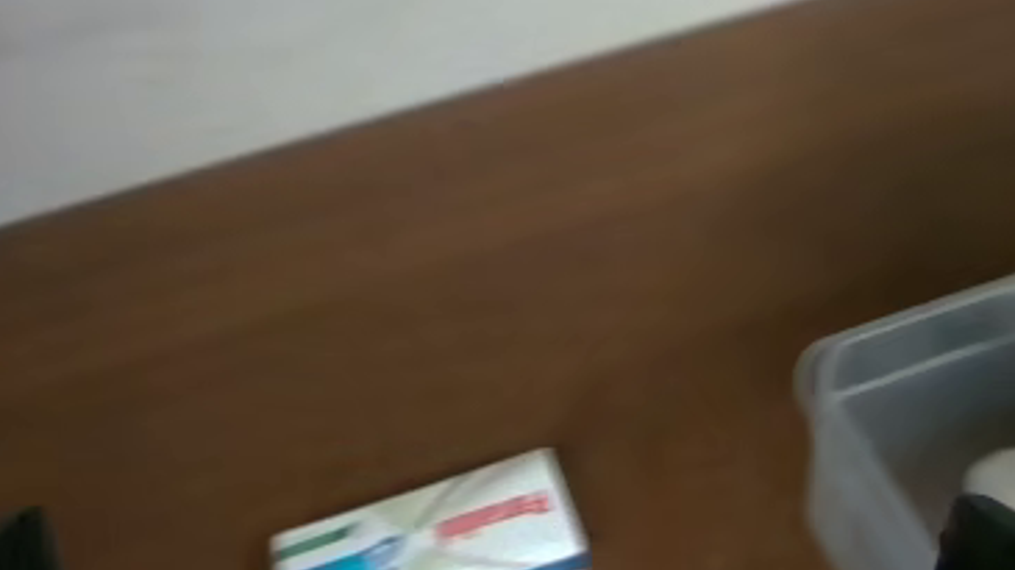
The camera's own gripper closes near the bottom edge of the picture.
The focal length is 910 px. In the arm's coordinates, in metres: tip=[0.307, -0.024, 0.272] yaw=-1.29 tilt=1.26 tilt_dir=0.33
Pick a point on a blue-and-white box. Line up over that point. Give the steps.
Blue-and-white box: at (429, 557)
Going straight down, the gripper lands: below the picture
Offset right in the picture ≈ -0.064 m
Offset up in the picture ≈ 0.127 m
Picture right, in the arm's axes = (cos(yaw), sin(yaw)) = (cos(-1.29), sin(-1.29)) = (0.277, -0.961)
Picture up, in the arm's axes = (-sin(yaw), cos(yaw)) = (0.961, 0.277)
Move = offset right * picture right + offset up * picture up = -0.064 * (0.277, -0.961) + 0.127 * (0.961, 0.277) = (0.104, 0.097) m
New position = tip + move = (0.307, -0.024) + (0.104, 0.097) = (0.411, 0.073) m
Length of the move = sqrt(0.104^2 + 0.097^2) = 0.142 m
Lined up before the move (within 0.02 m)? 0.142 >= 0.02, so no
